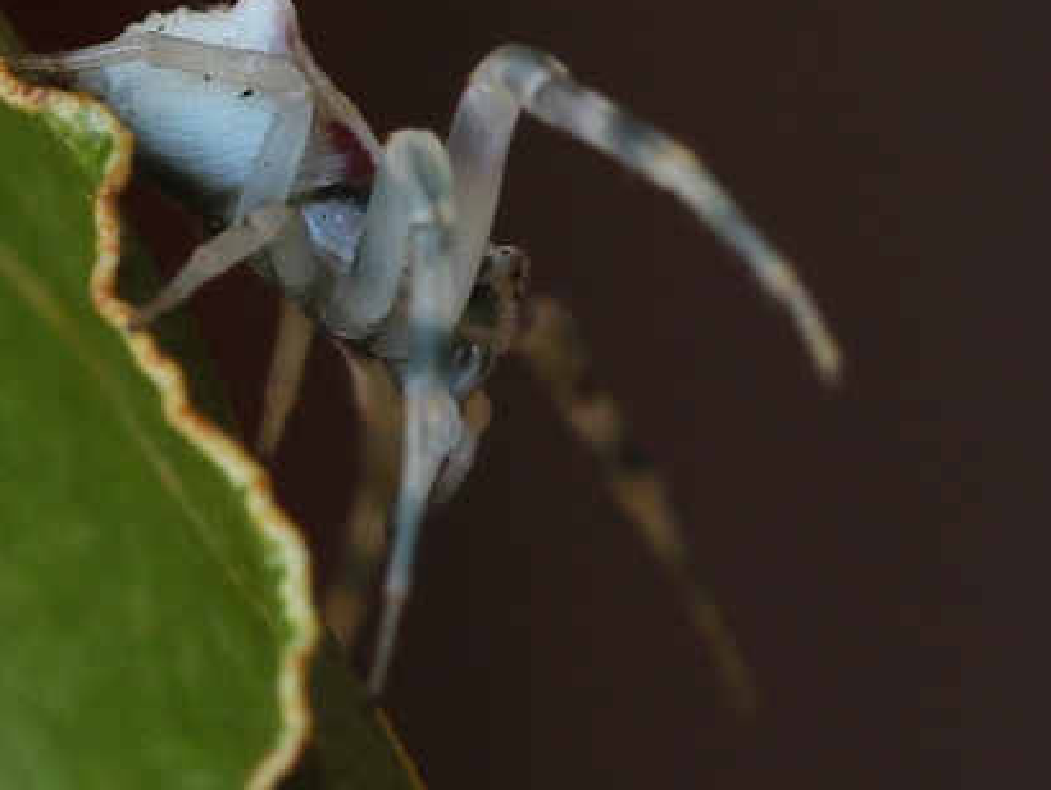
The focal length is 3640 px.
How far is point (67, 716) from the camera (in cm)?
2.7
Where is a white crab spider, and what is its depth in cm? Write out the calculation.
Location: (398, 262)
Edges: (137, 24), (744, 678)
Size in the image = sqrt((744 - 137)**2 + (678 - 24)**2) = 892 px
True size ~ 1.2 cm
Distance = focal length * true size / size in the image = 3640 * 1.2 / 892 = 4.9 cm
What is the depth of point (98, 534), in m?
0.028
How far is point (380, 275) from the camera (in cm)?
4.9
